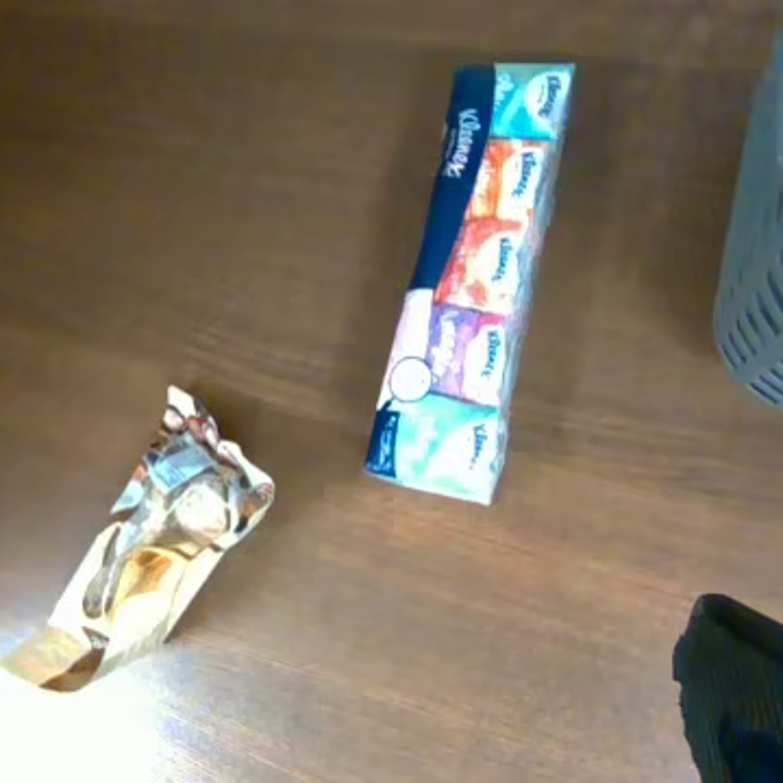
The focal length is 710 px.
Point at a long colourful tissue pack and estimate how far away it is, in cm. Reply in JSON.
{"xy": [438, 444], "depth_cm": 39.7}
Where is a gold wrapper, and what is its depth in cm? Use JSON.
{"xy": [196, 496], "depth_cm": 43.9}
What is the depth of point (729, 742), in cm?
8.3
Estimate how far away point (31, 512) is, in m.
0.527
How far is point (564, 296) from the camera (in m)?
0.457
